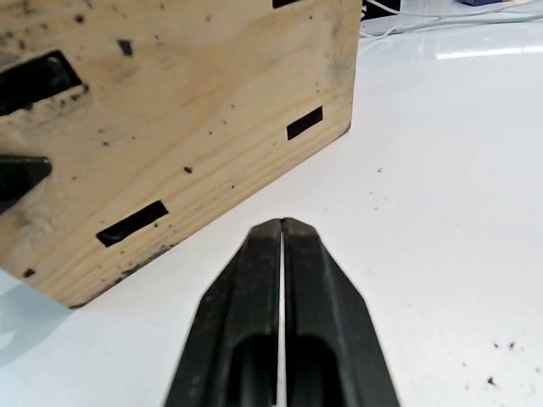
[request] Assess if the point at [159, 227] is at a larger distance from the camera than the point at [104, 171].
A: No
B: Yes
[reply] B: Yes
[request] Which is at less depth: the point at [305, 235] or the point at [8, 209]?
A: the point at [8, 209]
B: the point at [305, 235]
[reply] B: the point at [305, 235]
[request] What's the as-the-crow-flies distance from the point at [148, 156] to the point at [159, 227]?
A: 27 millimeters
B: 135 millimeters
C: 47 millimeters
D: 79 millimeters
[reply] C: 47 millimeters
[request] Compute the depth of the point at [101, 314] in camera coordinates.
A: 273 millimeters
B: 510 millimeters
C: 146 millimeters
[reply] C: 146 millimeters
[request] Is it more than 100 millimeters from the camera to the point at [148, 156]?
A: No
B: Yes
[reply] B: Yes
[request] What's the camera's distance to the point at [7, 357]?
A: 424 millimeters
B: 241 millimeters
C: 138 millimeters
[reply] C: 138 millimeters
